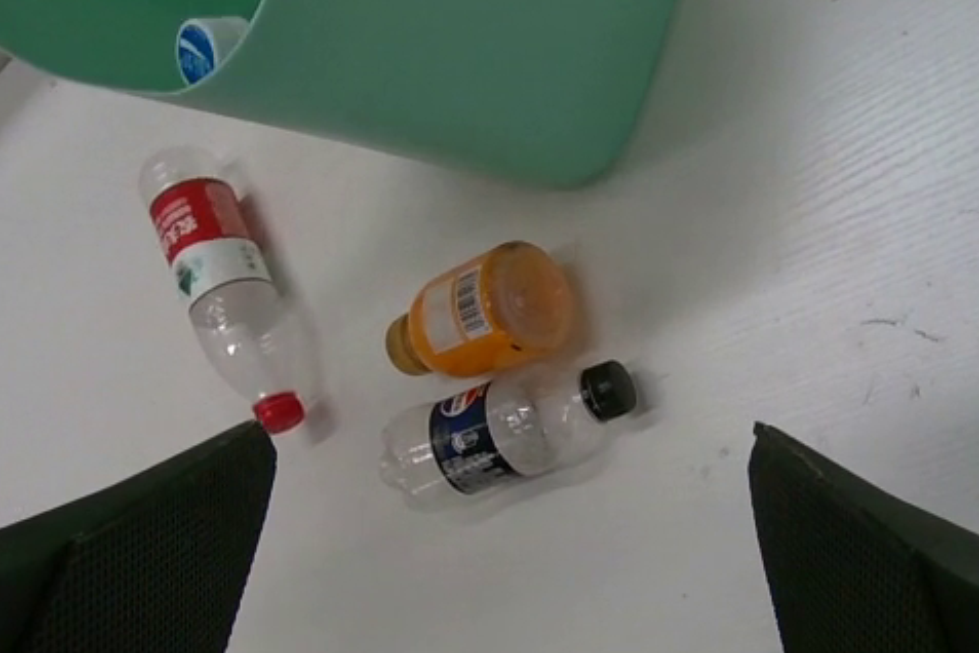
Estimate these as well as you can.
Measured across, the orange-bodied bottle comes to 2.4 inches.
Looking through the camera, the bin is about 11.3 inches away.
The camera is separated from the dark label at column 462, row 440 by 17.4 inches.
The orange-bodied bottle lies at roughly 16.3 inches from the camera.
